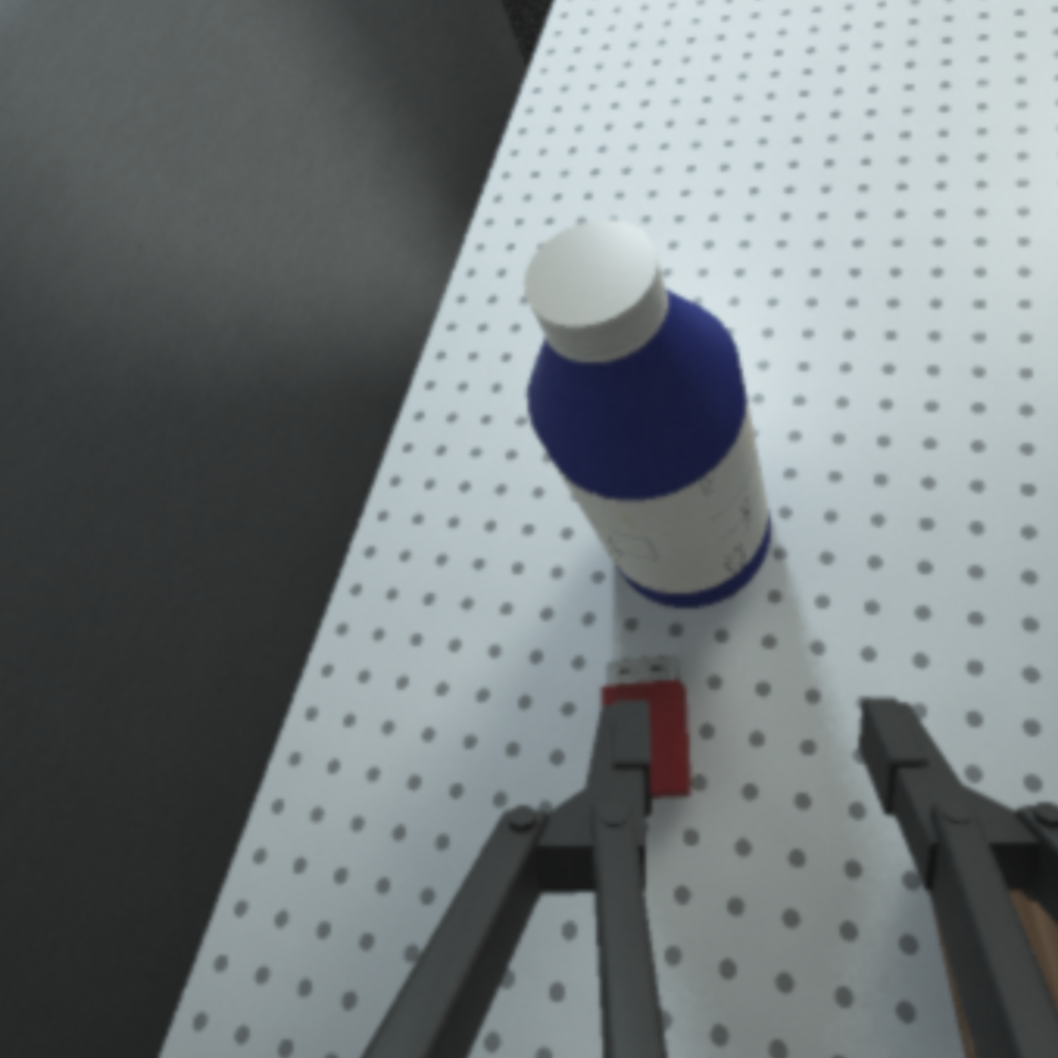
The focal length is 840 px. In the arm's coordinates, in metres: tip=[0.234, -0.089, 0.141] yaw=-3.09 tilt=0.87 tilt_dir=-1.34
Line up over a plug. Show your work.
Plug: at (666, 716)
Where the gripper would land if it went straight down: (784, 793)
Gap right in the image ≈ -0.032 m
Gap up in the image ≈ 0.023 m
Image right, in the arm's axes = (cos(yaw), sin(yaw)) = (cos(-3.09), sin(-3.09)) = (-0.999, -0.052)
Image up, in the arm's axes = (-sin(yaw), cos(yaw)) = (0.052, -0.999)
Move = gap right * image right + gap up * image up = -0.032 * (-0.999, -0.052) + 0.023 * (0.052, -0.999) = (0.033, -0.021) m
Target = tip + move = (0.234, -0.089) + (0.033, -0.021) = (0.267, -0.110) m
Length of the move = sqrt(0.033^2 + (-0.021)^2) = 0.039 m
Lined up already (within 0.02 m)? 0.039 >= 0.02, so no
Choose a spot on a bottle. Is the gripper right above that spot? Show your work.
Bottle: at (647, 416)
Where the gripper would land if it went straight down: (784, 793)
Gap right in the image ≈ -0.018 m
Gap up in the image ≈ 0.068 m
Image right, in the arm's axes = (cos(yaw), sin(yaw)) = (cos(-3.09), sin(-3.09)) = (-0.999, -0.052)
Image up, in the arm's axes = (-sin(yaw), cos(yaw)) = (0.052, -0.999)
Move = gap right * image right + gap up * image up = -0.018 * (-0.999, -0.052) + 0.068 * (0.052, -0.999) = (0.022, -0.067) m
Target = tip + move = (0.234, -0.089) + (0.022, -0.067) = (0.256, -0.156) m
Length of the move = sqrt(0.022^2 + (-0.067)^2) = 0.071 m
Lined up (within 0.02 m)? 0.071 >= 0.02, so no
